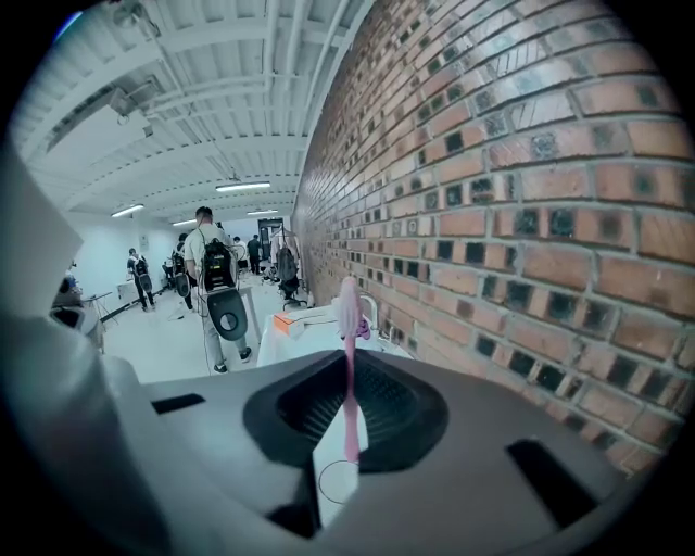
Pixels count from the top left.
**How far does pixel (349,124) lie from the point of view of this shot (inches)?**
About 28.0 inches

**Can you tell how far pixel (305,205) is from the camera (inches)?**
About 99.0 inches

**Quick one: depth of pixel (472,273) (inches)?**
About 11.2 inches

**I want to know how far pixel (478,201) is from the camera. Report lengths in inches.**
About 9.9 inches

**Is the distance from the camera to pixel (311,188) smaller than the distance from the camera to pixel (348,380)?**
Nope

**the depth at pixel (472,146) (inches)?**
About 9.0 inches

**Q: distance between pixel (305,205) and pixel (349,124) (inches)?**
About 77.0 inches

